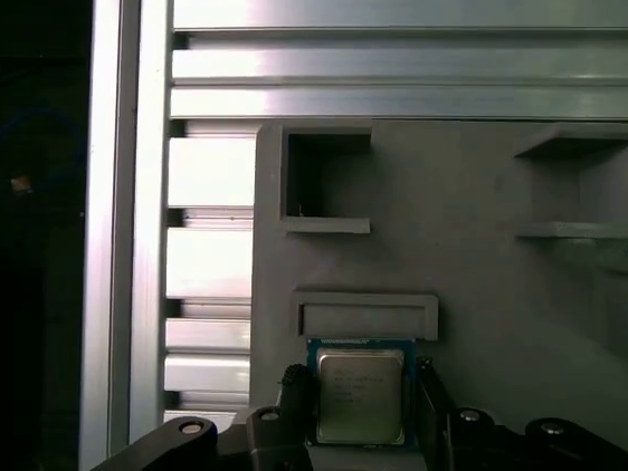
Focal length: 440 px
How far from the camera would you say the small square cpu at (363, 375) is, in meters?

approx. 0.145 m

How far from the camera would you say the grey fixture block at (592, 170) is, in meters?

approx. 0.171 m

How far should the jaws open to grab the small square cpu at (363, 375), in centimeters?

approx. 3.0 cm

